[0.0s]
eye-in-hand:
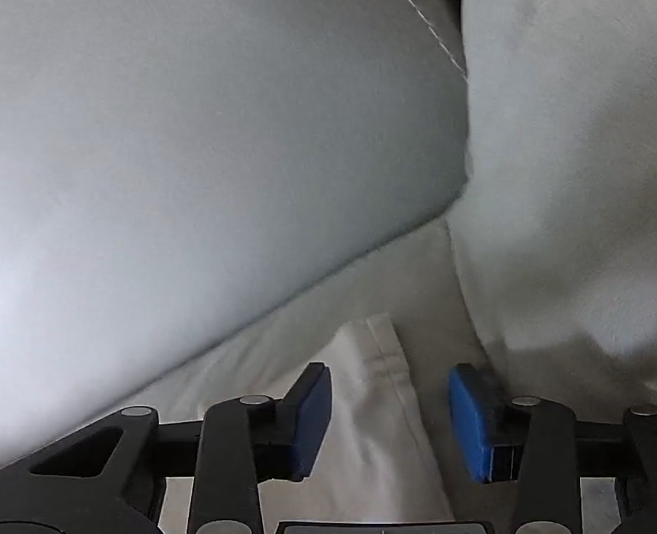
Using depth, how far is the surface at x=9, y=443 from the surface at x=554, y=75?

55.3 cm

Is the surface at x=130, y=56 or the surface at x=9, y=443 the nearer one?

the surface at x=130, y=56

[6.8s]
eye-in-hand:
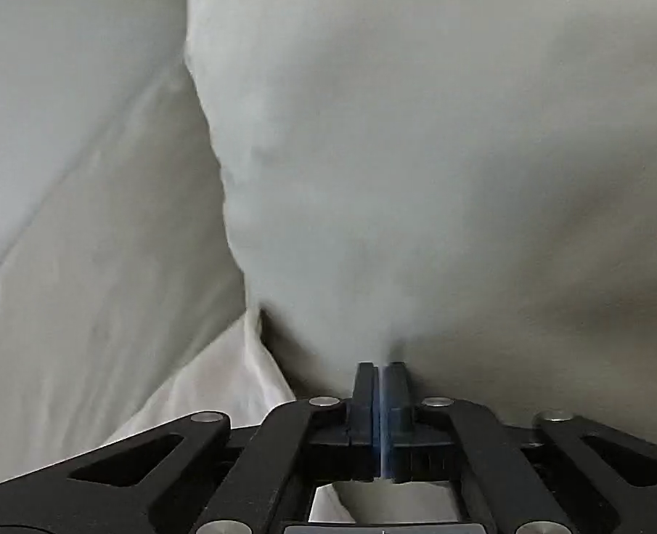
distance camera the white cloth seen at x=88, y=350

27.3 cm

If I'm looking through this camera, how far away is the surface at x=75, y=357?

27.9 cm

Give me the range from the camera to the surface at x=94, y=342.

27.2 cm

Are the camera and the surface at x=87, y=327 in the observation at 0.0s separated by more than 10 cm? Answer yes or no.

yes

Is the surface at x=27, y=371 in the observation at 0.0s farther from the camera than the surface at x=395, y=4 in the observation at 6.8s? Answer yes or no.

yes

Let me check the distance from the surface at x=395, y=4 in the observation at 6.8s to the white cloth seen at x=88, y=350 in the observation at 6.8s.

23.0 cm

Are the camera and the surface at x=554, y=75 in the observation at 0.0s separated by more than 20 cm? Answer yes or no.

no

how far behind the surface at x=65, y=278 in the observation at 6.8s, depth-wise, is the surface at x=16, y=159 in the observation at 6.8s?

13.5 cm

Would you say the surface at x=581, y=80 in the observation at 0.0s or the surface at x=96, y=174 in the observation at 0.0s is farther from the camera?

the surface at x=96, y=174 in the observation at 0.0s

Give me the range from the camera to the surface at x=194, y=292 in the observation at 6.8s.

23.6 cm

